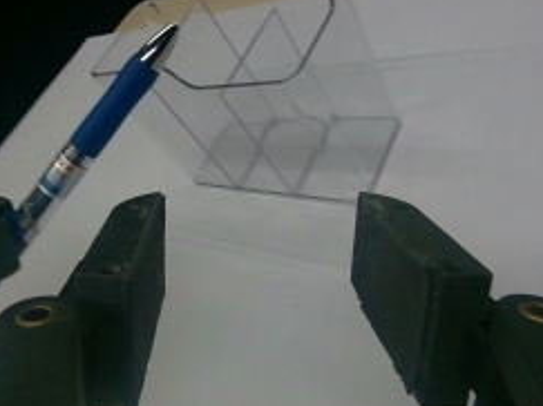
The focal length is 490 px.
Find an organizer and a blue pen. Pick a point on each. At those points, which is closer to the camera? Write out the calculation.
Organizer: pixel (267, 110), depth ≈ 21.1 cm
Blue pen: pixel (137, 74), depth ≈ 16.0 cm
Compare the depths: 16.0 < 21.1
Closer: blue pen
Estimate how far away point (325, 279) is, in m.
0.229
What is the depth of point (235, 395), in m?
0.218
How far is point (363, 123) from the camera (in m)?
0.232
